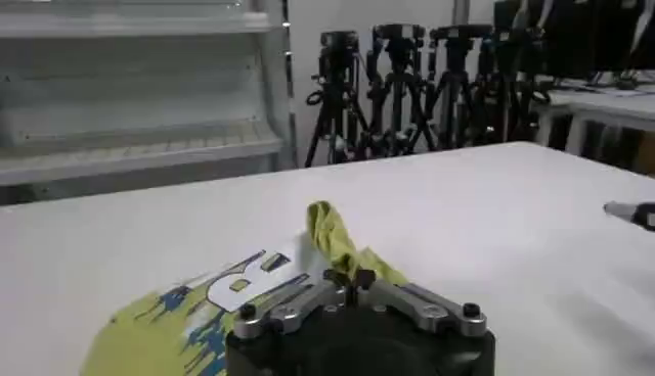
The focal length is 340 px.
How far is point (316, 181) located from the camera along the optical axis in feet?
1.990

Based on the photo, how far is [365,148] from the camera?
1.259 meters

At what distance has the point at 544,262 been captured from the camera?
36.8 centimetres

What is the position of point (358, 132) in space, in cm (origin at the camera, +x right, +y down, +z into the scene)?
(10.5, -21.0, 118.4)

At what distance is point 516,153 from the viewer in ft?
2.388

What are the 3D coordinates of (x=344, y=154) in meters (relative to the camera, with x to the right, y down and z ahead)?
(0.058, -0.137, 1.237)

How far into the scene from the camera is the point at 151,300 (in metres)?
0.328

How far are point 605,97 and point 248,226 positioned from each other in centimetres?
169.0

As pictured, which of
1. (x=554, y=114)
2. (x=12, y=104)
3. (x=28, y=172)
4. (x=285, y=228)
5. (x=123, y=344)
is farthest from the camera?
(x=554, y=114)

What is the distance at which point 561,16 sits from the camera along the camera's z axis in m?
1.471

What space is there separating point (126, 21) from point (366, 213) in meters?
0.832

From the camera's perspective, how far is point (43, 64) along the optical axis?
1.118m

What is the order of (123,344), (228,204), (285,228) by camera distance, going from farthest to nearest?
(228,204) > (285,228) > (123,344)

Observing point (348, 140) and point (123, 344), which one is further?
point (348, 140)

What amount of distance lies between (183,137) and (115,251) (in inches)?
31.75

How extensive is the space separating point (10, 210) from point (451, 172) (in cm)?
74.2

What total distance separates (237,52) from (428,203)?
1.065 meters

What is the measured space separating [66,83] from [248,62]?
62.4 cm

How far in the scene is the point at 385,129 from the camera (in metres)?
1.357

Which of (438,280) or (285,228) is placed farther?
(285,228)

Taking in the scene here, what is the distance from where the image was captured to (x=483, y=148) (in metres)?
0.763

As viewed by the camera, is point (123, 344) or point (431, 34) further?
point (431, 34)

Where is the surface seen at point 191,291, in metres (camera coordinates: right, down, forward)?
(-0.138, 0.101, 0.341)
